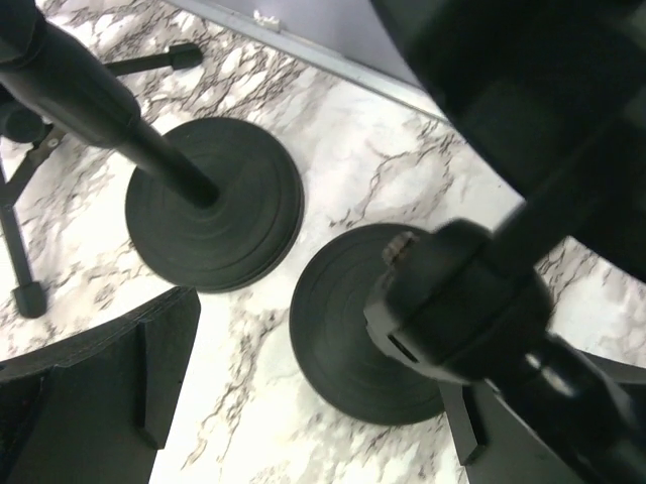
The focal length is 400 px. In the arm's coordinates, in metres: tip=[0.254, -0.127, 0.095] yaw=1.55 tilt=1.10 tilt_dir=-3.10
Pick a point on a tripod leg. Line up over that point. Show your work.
Tripod leg: at (20, 252)
Going straight down, the gripper lands at: (330, 308)
Offset right in the image ≈ -0.182 m
Offset up in the image ≈ 0.034 m
Image right, in the arm's axes = (cos(yaw), sin(yaw)) = (cos(1.55), sin(1.55)) = (0.021, 1.000)
Image up, in the arm's axes = (-sin(yaw), cos(yaw)) = (-1.000, 0.021)
Move = offset right × image right + offset up × image up = -0.182 × (0.021, 1.000) + 0.034 × (-1.000, 0.021) = (-0.038, -0.181) m
Goal = tip + move = (0.254, -0.127) + (-0.038, -0.181) = (0.216, -0.308) m
Length of the move = √((-0.038)² + (-0.181)²) = 0.185 m
Already lined up (within 0.02 m)? 0.185 ≥ 0.02, so no
